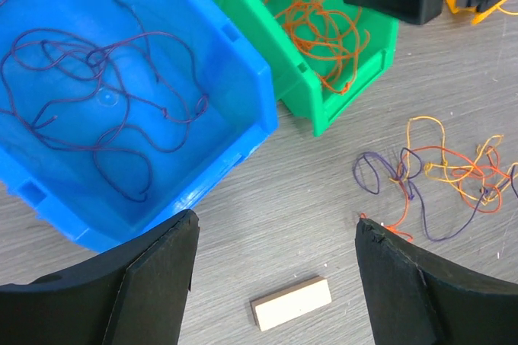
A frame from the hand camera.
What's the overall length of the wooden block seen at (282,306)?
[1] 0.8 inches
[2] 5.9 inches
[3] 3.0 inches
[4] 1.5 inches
3
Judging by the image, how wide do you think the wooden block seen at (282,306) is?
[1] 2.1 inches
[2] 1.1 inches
2
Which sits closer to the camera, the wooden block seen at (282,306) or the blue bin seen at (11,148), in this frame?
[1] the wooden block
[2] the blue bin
2
